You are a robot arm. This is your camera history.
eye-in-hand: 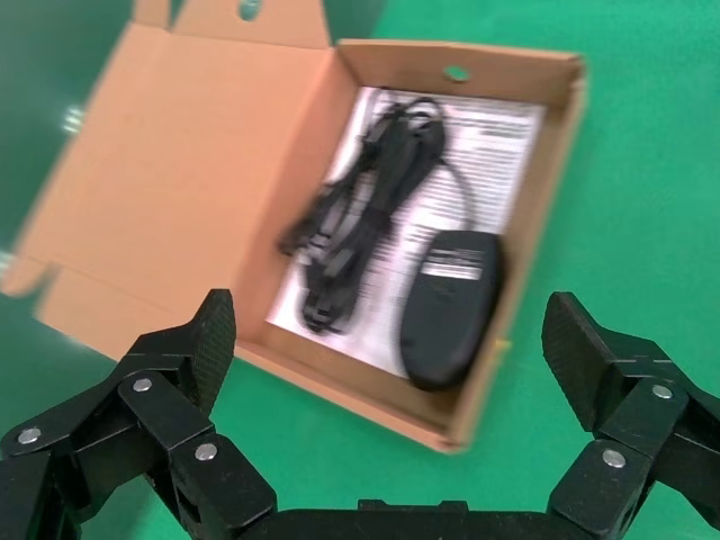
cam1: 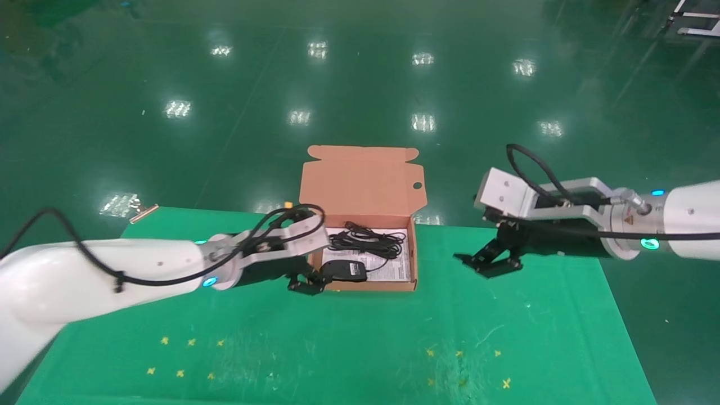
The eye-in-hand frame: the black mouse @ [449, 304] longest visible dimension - 10 cm
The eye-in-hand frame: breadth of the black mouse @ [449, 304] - 5 cm
